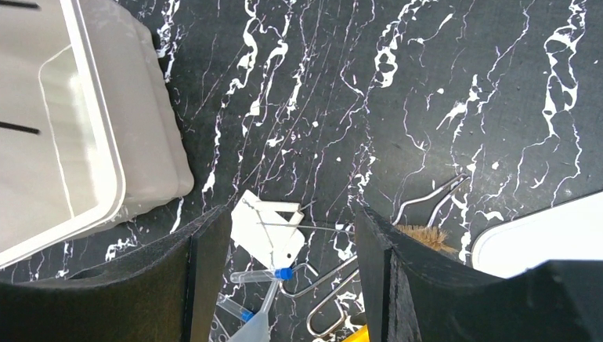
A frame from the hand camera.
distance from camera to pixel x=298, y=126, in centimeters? 39.4 centimeters.
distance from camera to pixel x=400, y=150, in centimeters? 35.3 centimeters.
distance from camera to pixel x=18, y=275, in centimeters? 55.3 centimeters.
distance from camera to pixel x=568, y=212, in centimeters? 29.0 centimeters.
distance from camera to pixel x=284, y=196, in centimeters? 39.6 centimeters.
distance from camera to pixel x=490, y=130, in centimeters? 32.4 centimeters.
